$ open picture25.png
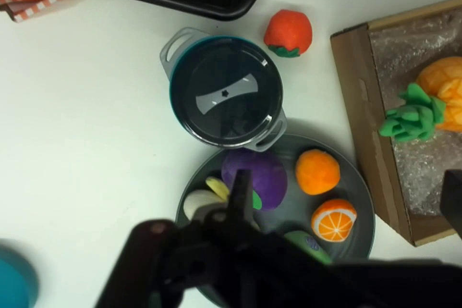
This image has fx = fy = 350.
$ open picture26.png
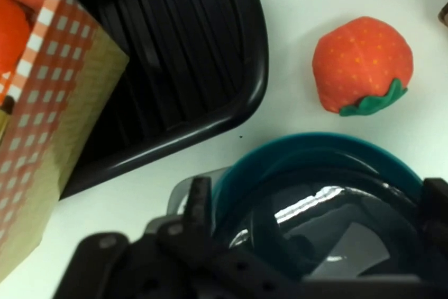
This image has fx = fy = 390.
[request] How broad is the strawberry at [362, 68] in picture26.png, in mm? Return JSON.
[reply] {"estimate_mm": 54}
